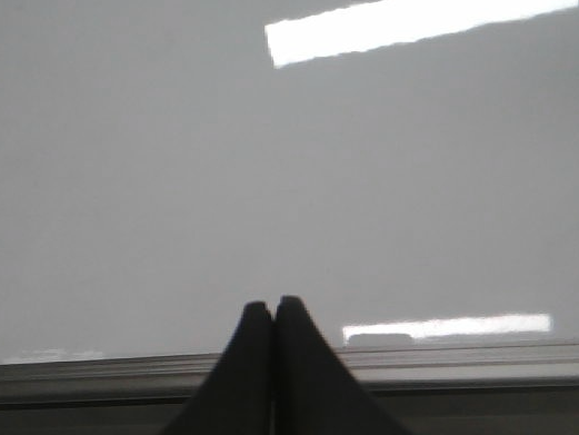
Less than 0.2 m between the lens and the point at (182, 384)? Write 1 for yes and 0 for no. 0
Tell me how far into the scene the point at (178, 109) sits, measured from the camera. 33.7 cm
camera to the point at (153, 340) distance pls 31.1 cm
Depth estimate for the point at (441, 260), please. 29.2 cm
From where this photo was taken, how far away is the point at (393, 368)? 28.5 cm
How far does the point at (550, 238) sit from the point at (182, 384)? 20.7 cm
